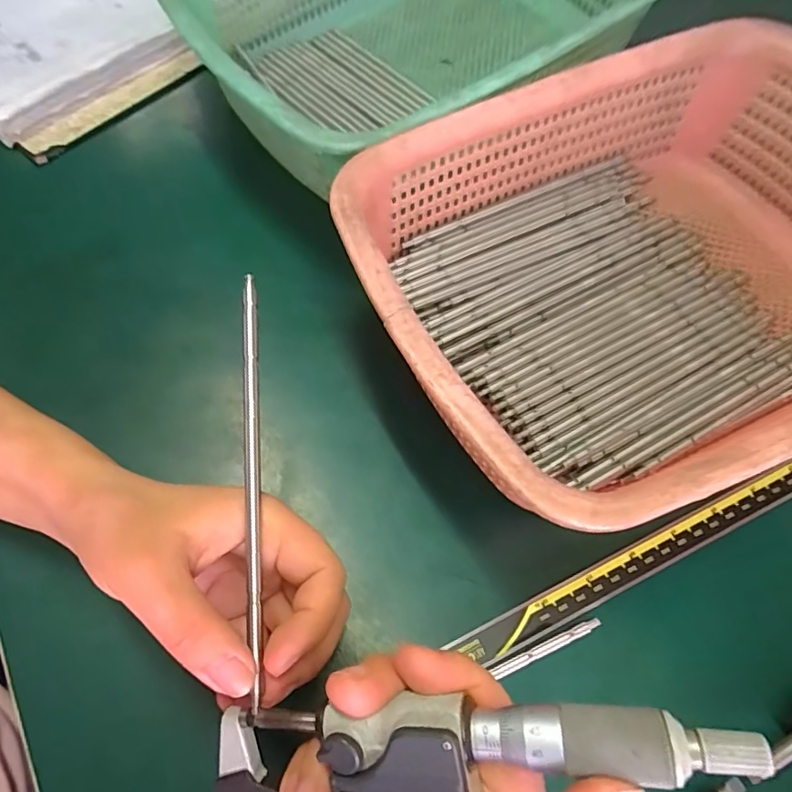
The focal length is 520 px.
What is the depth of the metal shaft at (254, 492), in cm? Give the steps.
Endpoints: (248, 273), (256, 711)
True span ≈ 16.6 cm
Span in pixels = √((256 - 248)² + (711 - 273)²) = 438 px
Depth = focal length · true span / span in pixels = 520 · 16.6 / 438 = 19.7 cm
